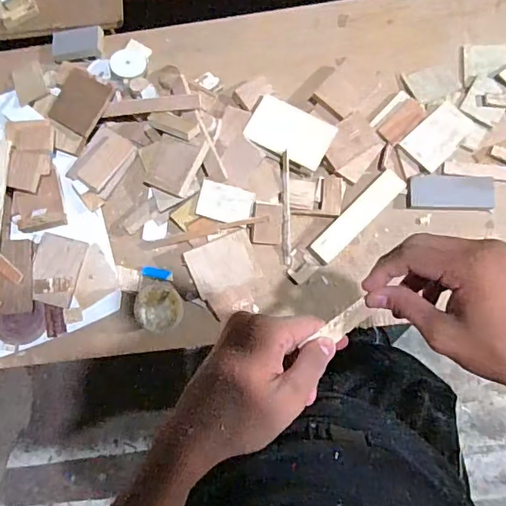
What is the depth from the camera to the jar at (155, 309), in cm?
69.2
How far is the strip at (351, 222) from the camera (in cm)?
70.2
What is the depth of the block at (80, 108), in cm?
74.3
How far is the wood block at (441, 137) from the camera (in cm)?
71.0
